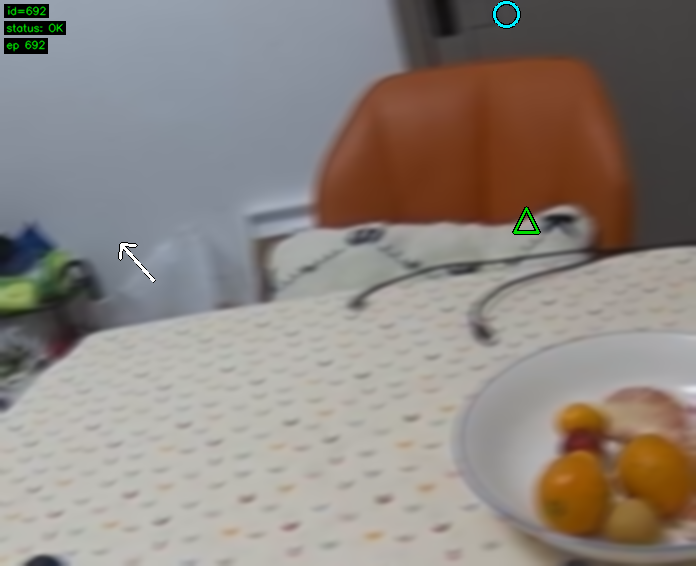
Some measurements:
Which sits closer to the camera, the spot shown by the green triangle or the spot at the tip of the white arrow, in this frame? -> the spot shown by the green triangle
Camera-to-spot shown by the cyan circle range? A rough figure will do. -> 1.7 m
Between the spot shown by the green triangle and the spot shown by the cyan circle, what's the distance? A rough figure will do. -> 1.0 m
